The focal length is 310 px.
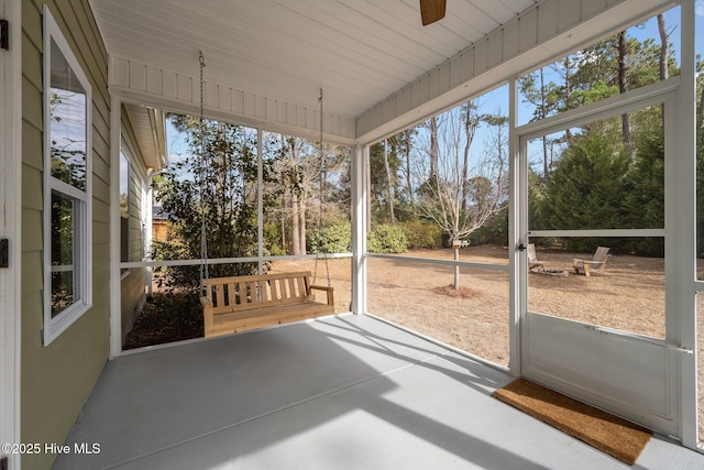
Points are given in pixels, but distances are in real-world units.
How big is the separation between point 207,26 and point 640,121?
3.19 metres

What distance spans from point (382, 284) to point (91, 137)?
4.11 m

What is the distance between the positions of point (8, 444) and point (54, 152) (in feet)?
4.38

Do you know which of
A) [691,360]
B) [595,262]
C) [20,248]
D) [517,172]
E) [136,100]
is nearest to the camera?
[20,248]

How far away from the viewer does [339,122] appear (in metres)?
4.32

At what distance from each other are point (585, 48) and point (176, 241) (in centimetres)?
416

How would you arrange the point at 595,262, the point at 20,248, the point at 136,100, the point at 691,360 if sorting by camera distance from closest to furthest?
1. the point at 20,248
2. the point at 691,360
3. the point at 595,262
4. the point at 136,100

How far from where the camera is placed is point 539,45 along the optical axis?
224cm

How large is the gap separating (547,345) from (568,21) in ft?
7.60

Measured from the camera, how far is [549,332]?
2406mm

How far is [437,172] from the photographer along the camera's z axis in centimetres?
420

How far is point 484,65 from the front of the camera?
2.62 metres

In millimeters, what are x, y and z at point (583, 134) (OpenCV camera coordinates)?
(1696, -733, 2258)

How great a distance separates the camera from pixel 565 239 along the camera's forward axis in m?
2.35

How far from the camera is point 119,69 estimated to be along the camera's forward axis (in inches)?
116

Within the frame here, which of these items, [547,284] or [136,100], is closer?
[547,284]

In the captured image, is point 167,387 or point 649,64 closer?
point 649,64

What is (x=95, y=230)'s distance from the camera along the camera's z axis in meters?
2.42

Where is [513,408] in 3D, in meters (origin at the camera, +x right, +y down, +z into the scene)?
(1.11, 1.19, 2.11)

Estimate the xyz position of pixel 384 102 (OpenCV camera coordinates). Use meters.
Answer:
(0.41, -1.65, 3.85)

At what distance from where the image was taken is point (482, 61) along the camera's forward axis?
2643 millimetres

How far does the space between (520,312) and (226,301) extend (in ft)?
10.7
